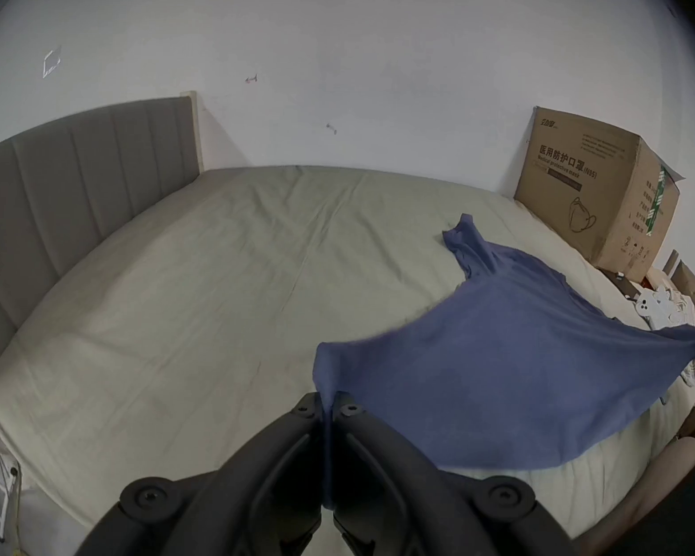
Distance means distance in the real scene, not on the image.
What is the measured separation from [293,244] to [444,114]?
912 millimetres

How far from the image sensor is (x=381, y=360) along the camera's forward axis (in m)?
0.265

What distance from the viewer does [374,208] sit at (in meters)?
0.626

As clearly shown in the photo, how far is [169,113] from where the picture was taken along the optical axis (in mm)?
618

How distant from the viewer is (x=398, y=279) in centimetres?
39.1

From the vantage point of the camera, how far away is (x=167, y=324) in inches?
10.58

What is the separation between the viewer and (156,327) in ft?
0.858

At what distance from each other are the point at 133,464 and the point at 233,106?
3.815 feet

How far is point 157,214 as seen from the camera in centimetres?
55.1

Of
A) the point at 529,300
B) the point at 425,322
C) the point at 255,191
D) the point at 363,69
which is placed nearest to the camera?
the point at 425,322

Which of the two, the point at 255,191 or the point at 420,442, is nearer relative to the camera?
the point at 420,442

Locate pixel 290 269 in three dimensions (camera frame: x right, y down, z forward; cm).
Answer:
(-8.8, -1.4, 38.6)

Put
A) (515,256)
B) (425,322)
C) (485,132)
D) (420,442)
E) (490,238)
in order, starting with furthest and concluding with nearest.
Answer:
(485,132) > (490,238) > (515,256) > (425,322) > (420,442)

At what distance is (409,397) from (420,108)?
1.061m

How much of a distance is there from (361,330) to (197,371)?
195 mm

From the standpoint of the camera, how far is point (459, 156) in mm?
983

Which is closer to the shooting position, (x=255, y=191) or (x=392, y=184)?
(x=255, y=191)

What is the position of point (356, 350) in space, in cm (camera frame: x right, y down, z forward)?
(1.1, 8.1, 27.3)

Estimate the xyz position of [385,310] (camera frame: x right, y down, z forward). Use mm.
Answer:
(52, 42, 333)

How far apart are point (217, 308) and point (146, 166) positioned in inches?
25.52

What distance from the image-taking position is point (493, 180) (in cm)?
104.1

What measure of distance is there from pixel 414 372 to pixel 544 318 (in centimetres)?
27.7

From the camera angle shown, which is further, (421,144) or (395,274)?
(421,144)
